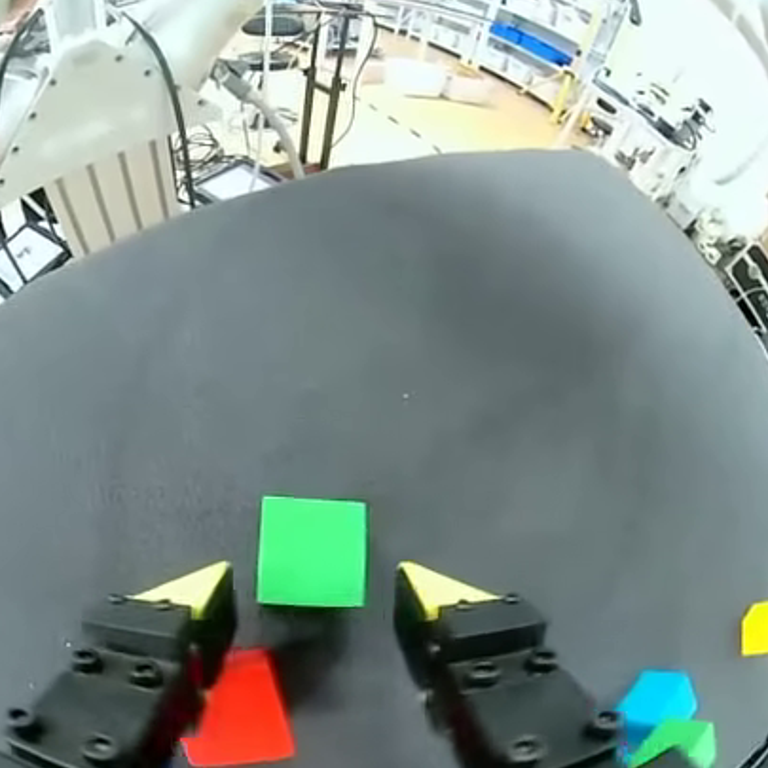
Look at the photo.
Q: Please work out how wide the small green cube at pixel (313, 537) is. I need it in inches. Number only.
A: 1.1
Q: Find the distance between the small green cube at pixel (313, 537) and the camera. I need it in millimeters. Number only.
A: 107
